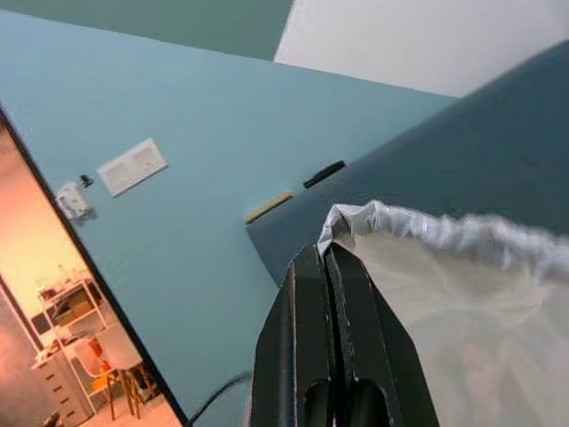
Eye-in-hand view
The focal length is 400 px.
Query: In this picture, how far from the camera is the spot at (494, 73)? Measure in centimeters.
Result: 88.0 centimeters
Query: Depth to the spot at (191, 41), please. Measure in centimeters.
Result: 93.2 centimeters
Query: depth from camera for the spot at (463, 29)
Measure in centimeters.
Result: 84.9 centimeters
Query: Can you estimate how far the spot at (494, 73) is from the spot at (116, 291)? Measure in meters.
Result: 1.018 meters
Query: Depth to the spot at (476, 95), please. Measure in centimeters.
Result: 84.1 centimeters
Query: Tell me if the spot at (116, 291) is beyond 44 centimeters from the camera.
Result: yes
